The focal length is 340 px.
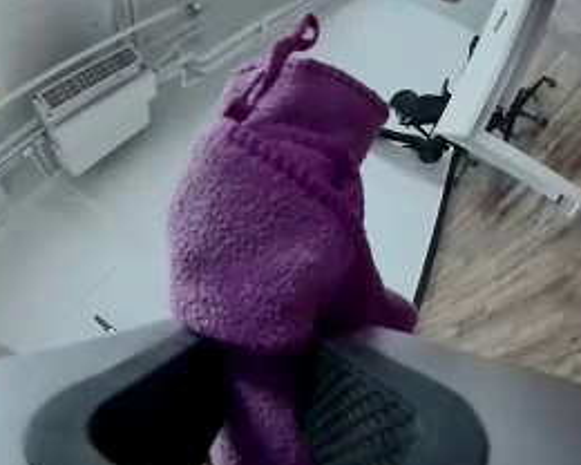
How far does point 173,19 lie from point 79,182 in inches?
73.73

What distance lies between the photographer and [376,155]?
3.293m

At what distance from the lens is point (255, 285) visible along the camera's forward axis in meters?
0.095

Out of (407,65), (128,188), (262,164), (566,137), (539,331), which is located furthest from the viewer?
(407,65)

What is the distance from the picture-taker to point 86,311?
204.7cm

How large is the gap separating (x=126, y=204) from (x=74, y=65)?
1112mm

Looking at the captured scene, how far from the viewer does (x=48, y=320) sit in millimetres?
1940

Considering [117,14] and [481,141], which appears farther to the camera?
[117,14]

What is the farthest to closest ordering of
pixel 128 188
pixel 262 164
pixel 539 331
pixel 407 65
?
1. pixel 407 65
2. pixel 128 188
3. pixel 539 331
4. pixel 262 164

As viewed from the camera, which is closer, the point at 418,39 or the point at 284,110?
the point at 284,110

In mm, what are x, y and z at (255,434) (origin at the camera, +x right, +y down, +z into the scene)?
(-10, 63, 102)

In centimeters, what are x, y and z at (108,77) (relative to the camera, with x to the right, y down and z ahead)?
(-130.2, -105.7, 202.4)

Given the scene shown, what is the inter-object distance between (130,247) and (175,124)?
4.200 ft

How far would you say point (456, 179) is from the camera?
10.724ft

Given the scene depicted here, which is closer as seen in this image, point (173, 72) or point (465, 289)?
point (465, 289)

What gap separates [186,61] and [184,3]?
1.790 feet

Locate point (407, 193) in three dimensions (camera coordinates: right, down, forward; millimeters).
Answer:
(1125, -348, 3166)

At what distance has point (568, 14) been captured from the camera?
6.061 ft

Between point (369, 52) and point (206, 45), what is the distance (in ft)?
7.435

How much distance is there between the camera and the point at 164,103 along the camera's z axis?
118.30 inches

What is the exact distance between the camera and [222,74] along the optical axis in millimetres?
3397

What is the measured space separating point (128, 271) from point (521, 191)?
2615 mm

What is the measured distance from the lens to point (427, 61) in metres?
4.195
